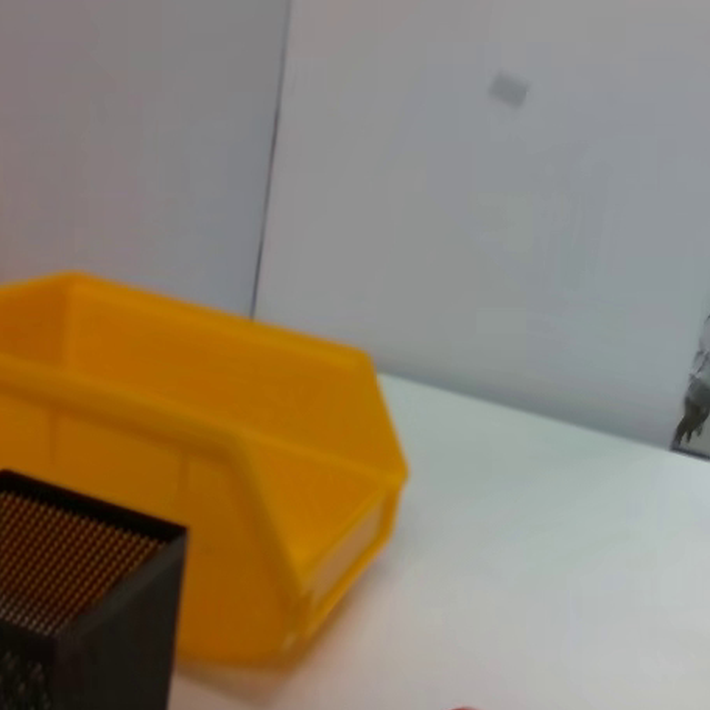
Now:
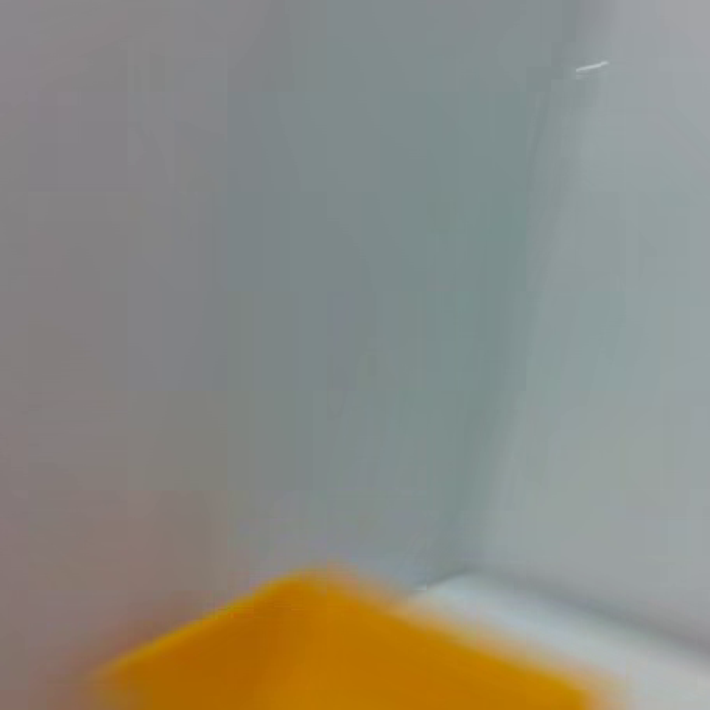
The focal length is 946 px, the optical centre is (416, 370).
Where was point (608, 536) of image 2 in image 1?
[356, 308]
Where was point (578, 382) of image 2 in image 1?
[327, 158]
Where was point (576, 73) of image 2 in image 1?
out of view
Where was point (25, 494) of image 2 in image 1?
out of view
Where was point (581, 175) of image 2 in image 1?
out of view
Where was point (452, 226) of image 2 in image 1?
out of view
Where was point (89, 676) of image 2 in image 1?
out of view
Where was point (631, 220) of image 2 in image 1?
out of view
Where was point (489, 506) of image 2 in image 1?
[243, 286]
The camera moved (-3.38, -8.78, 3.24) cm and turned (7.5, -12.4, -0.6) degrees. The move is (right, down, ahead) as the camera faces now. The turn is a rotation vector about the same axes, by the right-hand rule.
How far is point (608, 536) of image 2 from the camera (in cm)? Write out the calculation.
Match in image 1: (356, 308)
Lens distortion: small
Without the rotation = (356, 308) rotated by (-7.5, 12.4, 0.6) degrees = (562, 433)
Shift in y = 433 - 536 = -103 px
Pixels from centre = 433 - 370 = 63 px
Depth = (focal length * move down - pixels from centre * move ahead) / shift = (946 * (-8.78) - 63 * 3.24) / (-103) = (-8305.88 - 204.12) / (-103) = -8510 / (-103) = 82.6 cm
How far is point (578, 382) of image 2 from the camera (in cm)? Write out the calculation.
Match in image 1: (327, 158)
Lens distortion: small
Without the rotation = (327, 158) rotated by (-7.5, 12.4, 0.6) degrees = (534, 285)
Shift in y = 285 - 382 = -97 px
Pixels from centre = 285 - 370 = -85 px
Depth = (focal length * move down - pixels from centre * move ahead) / shift = (946 * (-8.78) - (-85) * 3.24) / (-97) = (-8305.88 - (-275.4)) / (-97) = -8030.48 / (-97) = 82.8 cm
